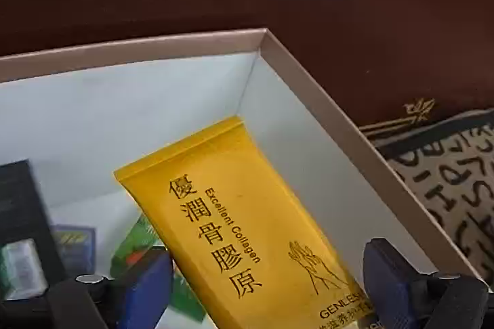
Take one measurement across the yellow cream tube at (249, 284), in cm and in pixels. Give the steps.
True size ≈ 4.0 cm
Edges: (209, 313), (323, 234)
Apparent size = √((323 − 209)² + (313 − 234)²) = 139 px
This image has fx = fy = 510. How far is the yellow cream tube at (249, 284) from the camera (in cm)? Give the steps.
Depth = focal length × true size / apparent size = 510 × 4.0 / 139 = 14.7 cm
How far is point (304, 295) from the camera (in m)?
0.133
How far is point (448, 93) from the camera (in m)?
0.483
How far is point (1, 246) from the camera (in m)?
0.199
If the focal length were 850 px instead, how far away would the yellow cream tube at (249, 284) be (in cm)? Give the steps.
Depth = focal length × true size / apparent size = 850 × 4.0 / 139 = 24.5 cm
